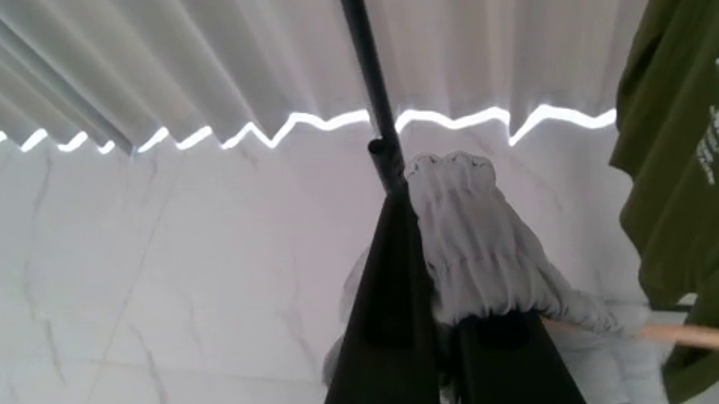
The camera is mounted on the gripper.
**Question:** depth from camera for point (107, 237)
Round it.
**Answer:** 64in

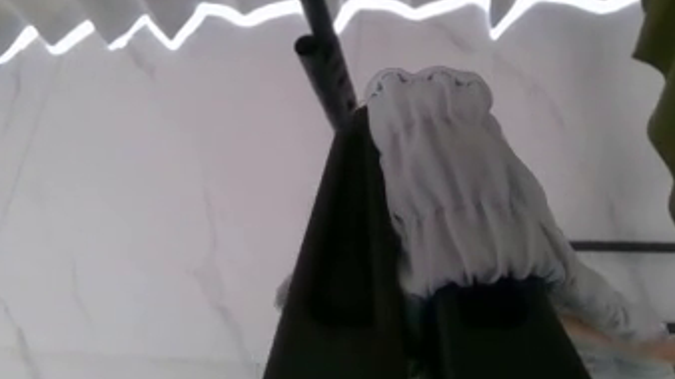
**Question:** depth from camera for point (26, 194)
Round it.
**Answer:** 60in

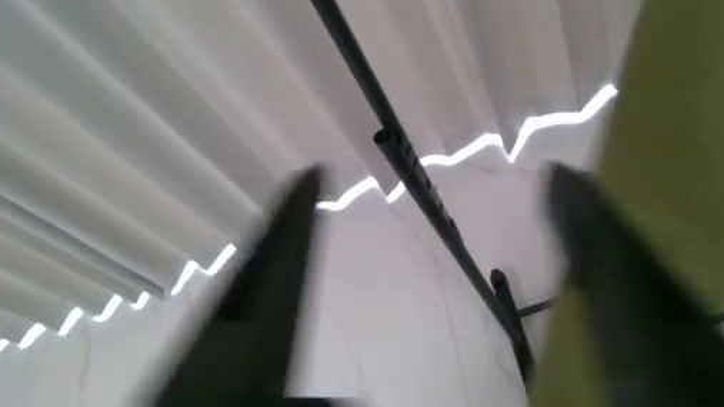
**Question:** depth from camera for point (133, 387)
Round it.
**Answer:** 61in

